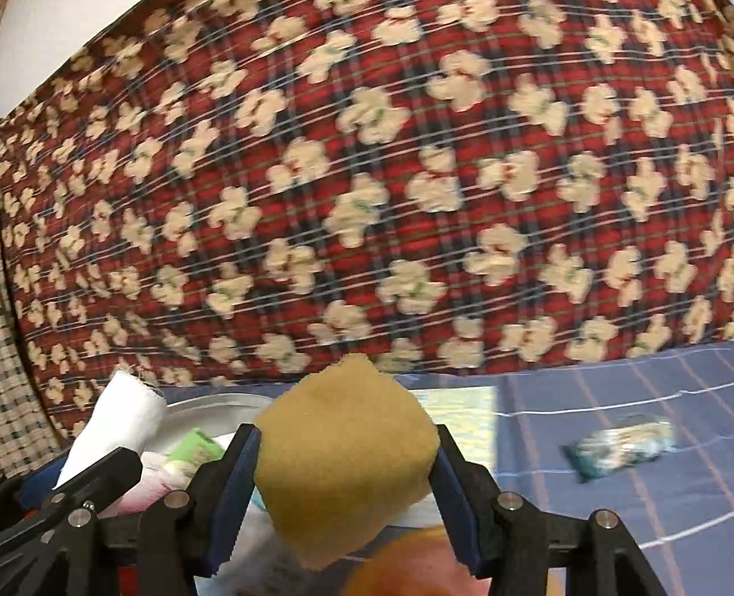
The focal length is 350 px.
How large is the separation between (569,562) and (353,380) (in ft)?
0.307

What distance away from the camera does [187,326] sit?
0.486 metres

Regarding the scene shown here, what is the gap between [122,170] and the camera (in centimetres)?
43.0

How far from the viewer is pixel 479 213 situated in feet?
1.234

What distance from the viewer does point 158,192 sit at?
428 millimetres

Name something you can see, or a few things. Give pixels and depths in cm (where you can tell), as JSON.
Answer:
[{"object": "small teal packet", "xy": [620, 450], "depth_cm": 20.6}, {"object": "tan sponge", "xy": [345, 461], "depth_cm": 9.8}, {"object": "blue cloth", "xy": [678, 489]}]

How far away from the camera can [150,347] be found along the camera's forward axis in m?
0.547

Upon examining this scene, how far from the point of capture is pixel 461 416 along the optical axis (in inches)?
10.23

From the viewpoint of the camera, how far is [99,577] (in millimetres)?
38

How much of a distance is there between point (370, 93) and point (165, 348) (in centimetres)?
51.3

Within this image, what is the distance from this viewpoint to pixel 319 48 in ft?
1.170

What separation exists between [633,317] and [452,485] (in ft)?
1.490

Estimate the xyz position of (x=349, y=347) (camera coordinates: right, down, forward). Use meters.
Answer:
(-0.023, 0.064, 0.453)

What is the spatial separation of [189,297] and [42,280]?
1.736 ft

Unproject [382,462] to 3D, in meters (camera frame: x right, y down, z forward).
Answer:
(0.005, 0.049, 0.097)

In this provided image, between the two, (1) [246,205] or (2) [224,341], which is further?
(2) [224,341]

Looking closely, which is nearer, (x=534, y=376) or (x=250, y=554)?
(x=250, y=554)

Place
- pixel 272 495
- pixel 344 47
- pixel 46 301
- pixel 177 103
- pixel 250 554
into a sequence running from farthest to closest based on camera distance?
pixel 46 301, pixel 177 103, pixel 344 47, pixel 250 554, pixel 272 495
